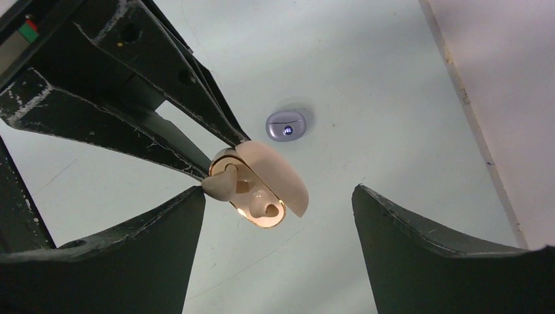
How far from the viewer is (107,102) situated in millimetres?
120

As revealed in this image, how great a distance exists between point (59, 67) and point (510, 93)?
1.921ft

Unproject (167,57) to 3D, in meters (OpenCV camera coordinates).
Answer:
(-0.047, -0.042, 0.117)

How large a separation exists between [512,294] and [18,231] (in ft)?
1.746

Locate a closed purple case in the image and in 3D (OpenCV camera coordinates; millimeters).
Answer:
[287,125], at (12, -51, 436)

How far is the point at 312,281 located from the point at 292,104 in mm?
292

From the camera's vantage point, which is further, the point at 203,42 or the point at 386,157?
the point at 386,157

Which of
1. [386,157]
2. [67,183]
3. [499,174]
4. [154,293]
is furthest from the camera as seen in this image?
[499,174]

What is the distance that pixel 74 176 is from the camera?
40.3cm

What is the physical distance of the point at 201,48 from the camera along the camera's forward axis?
1.443 feet

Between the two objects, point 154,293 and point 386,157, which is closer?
point 154,293

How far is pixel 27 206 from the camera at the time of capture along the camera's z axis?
391 millimetres

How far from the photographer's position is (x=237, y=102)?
0.447m

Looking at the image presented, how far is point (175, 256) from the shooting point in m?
0.106

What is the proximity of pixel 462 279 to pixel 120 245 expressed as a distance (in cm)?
8.1

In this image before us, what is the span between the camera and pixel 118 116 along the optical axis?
122 mm

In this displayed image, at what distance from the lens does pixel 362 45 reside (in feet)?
1.603

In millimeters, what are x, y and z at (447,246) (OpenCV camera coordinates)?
(42, 22, 70)
